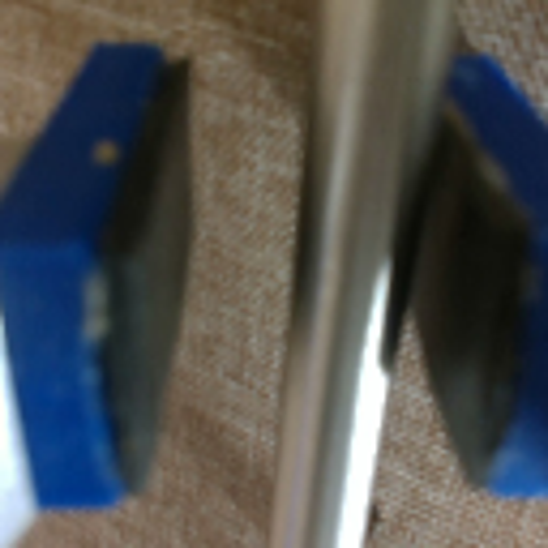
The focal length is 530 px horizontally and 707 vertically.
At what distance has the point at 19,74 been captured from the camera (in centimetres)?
27.8

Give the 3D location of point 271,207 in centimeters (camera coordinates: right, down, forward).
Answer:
(-0.1, -2.5, 26.8)

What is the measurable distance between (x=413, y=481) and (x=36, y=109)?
0.260 meters

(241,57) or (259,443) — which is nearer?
(241,57)

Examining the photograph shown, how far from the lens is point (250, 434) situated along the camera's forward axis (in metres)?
0.329

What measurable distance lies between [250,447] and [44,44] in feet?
0.679

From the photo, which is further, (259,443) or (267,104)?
(259,443)

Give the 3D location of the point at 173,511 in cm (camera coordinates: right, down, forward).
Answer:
(-7.6, 13.4, 39.7)

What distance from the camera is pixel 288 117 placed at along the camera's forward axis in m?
0.252

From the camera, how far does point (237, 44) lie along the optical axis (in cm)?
25.1

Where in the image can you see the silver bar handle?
(366, 280)

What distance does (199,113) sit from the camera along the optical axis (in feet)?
0.870

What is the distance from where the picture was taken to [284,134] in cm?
25.4

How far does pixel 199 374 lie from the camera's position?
32.0 cm

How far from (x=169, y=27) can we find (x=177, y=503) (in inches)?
10.06

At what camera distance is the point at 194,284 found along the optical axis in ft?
0.991

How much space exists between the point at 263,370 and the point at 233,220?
0.070 metres
